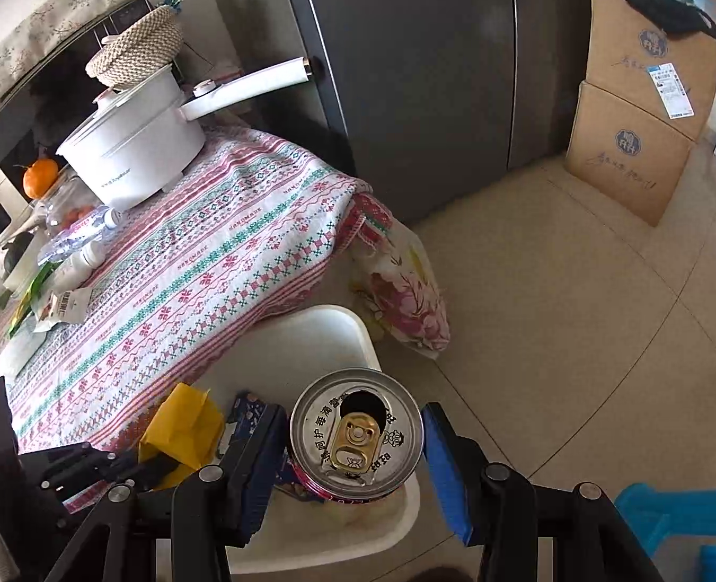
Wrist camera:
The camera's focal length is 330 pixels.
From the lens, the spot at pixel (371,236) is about thirty-three centimetres away.
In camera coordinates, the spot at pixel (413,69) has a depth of forty-three centimetres.
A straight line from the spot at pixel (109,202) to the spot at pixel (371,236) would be forty-three centimetres long.
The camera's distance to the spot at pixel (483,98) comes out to fifty-three centimetres.
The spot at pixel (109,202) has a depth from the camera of forty centimetres.
